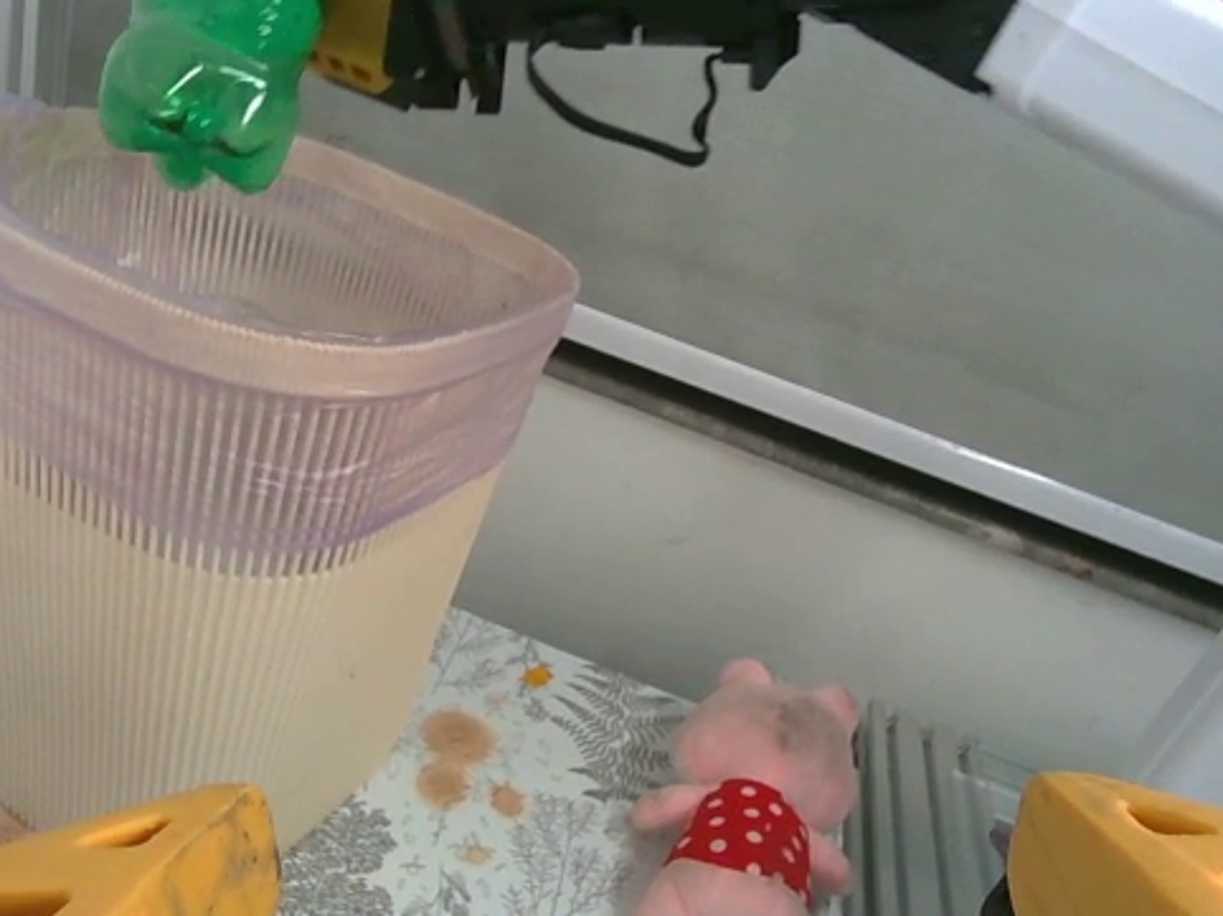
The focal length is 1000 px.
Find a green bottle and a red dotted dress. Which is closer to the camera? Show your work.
Green bottle: at (211, 69), depth ≈ 33.8 cm
Red dotted dress: at (754, 823), depth ≈ 52.9 cm
Compare the depths: 33.8 < 52.9
Closer to the camera: green bottle
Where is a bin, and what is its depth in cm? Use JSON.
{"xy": [181, 562], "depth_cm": 36.9}
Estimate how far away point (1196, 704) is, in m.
0.37
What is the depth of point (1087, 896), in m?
0.08
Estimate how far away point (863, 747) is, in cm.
75.3
